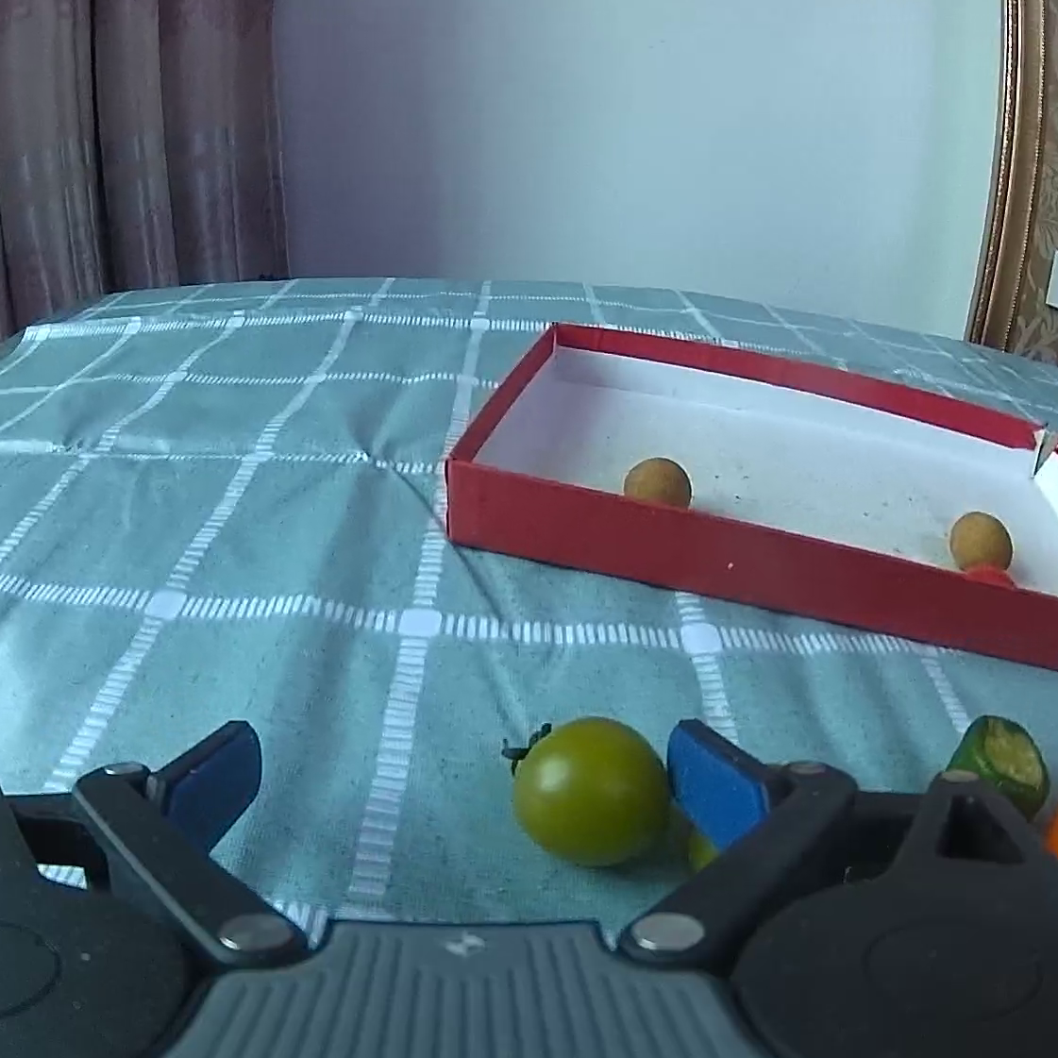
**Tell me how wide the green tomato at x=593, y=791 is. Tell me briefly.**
My estimate is 3.4 cm.

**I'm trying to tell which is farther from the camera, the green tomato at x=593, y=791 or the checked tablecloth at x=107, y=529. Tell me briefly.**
The checked tablecloth lies farther out.

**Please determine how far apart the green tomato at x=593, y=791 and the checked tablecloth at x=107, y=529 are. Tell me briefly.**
roughly 22.1 cm

